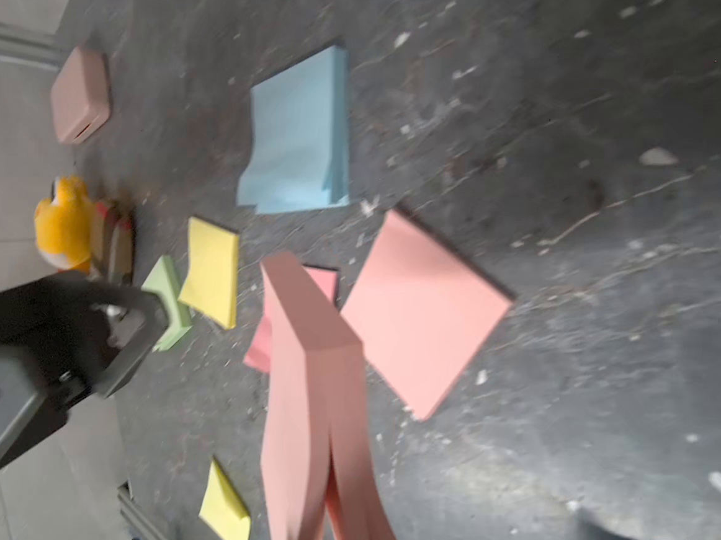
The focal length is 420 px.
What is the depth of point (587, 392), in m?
0.170
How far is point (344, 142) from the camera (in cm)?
23.8
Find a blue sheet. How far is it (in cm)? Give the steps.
Location: (295, 177)
Opposite edges: (291, 67), (292, 210)
Apparent size = √((292 - 291)² + (210 - 67)²) = 143 px
Physical size ≈ 8.5 cm
Distance from the camera = focal length × physical size / apparent size = 420 × 8.5 / 143 = 25.0 cm
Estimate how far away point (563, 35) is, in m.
0.157
